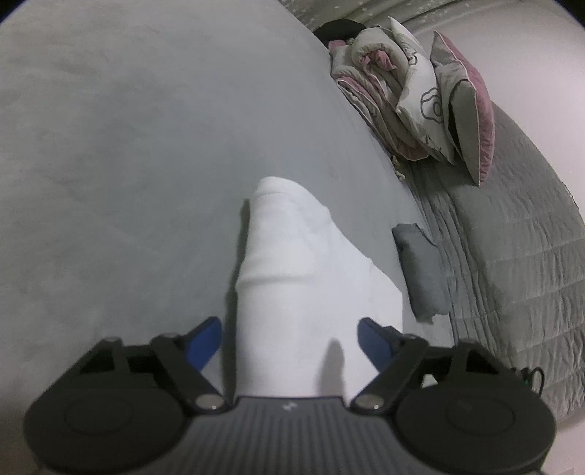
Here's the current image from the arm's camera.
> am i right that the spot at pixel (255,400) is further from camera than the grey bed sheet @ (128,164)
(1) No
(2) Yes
(1) No
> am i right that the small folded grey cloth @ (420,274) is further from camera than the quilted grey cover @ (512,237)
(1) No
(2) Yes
(1) No
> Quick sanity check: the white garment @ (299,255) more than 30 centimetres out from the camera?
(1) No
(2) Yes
(1) No
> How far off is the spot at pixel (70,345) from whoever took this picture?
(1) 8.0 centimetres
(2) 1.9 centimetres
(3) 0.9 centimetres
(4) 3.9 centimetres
(1) 8.0 centimetres
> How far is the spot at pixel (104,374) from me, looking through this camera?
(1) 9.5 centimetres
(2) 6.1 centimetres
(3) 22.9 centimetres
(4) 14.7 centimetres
(2) 6.1 centimetres
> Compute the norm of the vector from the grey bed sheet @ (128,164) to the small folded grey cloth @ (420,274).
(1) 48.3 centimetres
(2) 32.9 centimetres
(1) 48.3 centimetres
